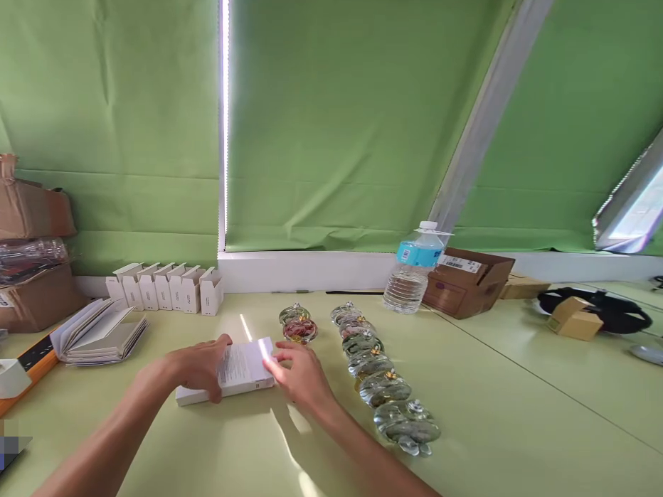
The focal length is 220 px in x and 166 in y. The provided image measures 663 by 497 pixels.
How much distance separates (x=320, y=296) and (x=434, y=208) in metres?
0.53

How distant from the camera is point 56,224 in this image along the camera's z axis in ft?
1.18

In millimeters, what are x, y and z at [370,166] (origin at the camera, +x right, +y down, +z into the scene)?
(109, -328, 728)

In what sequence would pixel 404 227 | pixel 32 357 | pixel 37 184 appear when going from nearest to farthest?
1. pixel 32 357
2. pixel 37 184
3. pixel 404 227

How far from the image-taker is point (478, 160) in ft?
2.56

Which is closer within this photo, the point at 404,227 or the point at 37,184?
the point at 37,184

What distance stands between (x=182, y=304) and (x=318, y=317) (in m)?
0.34

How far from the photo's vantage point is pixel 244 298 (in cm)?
58.7

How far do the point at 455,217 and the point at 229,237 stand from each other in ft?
2.44

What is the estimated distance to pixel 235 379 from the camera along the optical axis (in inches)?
12.40

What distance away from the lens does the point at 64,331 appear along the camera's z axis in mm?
270

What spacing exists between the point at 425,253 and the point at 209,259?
53.1 cm

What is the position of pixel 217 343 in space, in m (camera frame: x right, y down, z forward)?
(-0.174, 0.196, 0.316)

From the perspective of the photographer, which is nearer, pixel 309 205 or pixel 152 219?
pixel 152 219

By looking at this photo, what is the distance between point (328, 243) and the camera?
2.543 ft

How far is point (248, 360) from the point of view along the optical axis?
34.8 cm

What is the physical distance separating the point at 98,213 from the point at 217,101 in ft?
1.52

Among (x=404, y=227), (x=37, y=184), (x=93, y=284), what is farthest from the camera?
(x=404, y=227)

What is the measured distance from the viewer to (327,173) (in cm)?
68.2

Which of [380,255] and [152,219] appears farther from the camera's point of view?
[380,255]

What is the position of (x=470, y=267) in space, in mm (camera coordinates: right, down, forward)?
(321, 60, 667)

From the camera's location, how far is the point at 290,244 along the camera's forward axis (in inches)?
28.49

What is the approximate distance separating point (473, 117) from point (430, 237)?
0.47 metres
